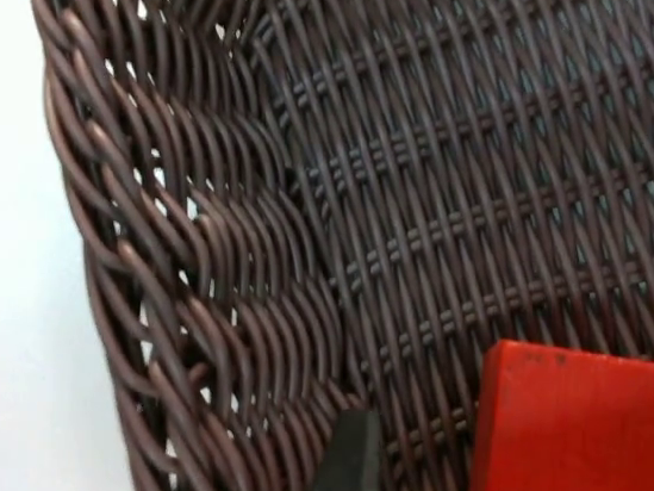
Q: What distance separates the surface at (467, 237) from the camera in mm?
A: 174
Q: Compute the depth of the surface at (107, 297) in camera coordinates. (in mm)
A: 134
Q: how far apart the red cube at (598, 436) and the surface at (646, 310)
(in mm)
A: 61
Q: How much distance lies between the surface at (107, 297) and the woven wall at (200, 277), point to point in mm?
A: 18
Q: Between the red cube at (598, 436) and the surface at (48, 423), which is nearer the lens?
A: red cube at (598, 436)
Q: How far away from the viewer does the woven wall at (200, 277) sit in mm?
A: 141
